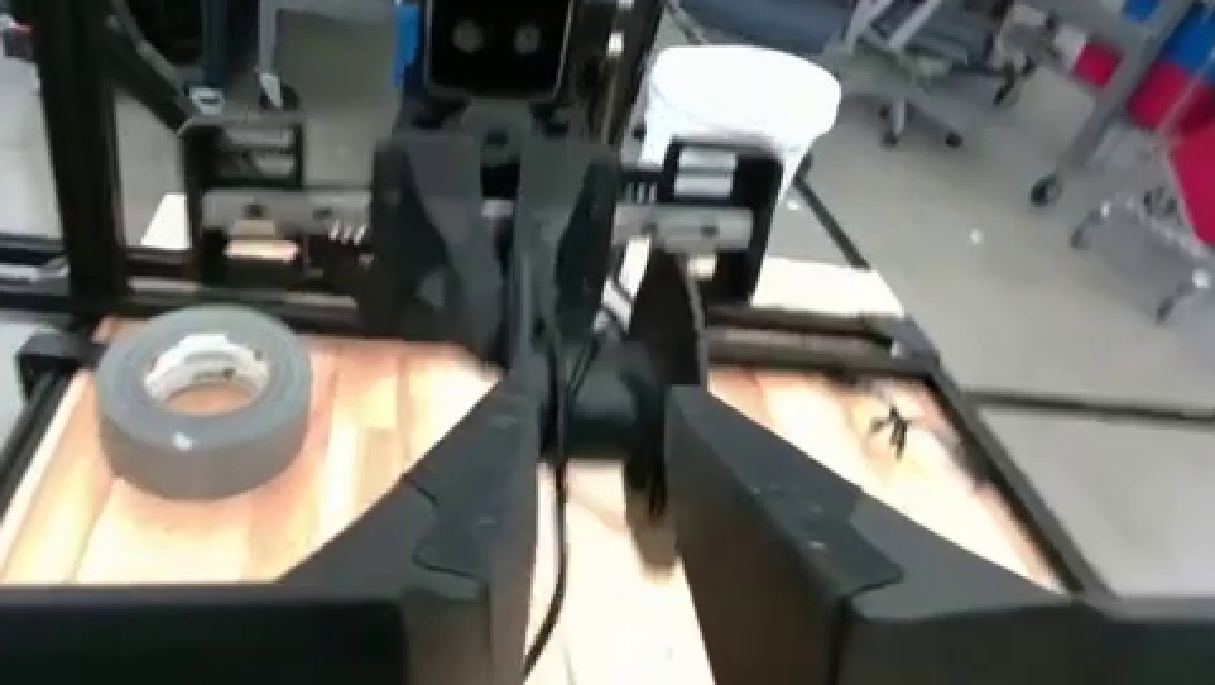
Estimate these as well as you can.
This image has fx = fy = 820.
Input: Tell me if the wide grey tape roll at <190, 456> would slide into a 0.21m opening without touching the sides.
A: Yes
B: No
Output: A
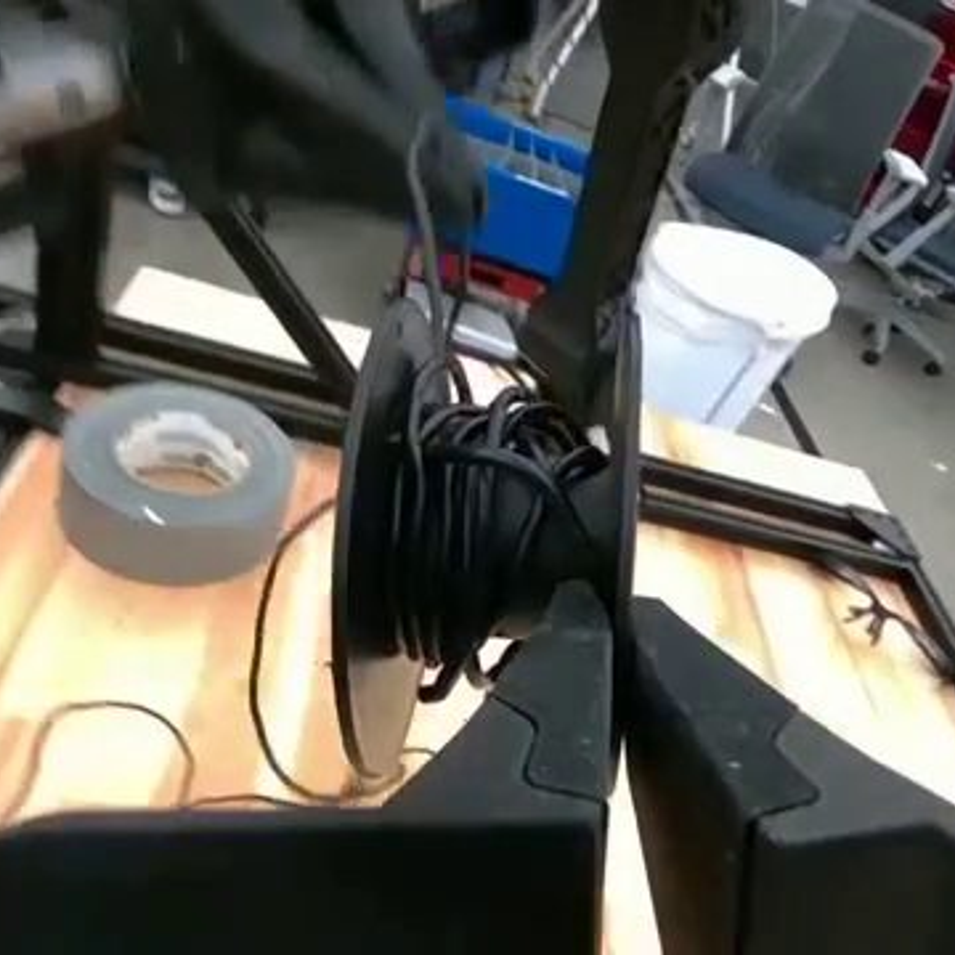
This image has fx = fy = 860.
Input: Tell me if the grey tape roll at <168, 534> would slide into a 0.07m opening without touching the sides.
A: Yes
B: No
Output: B
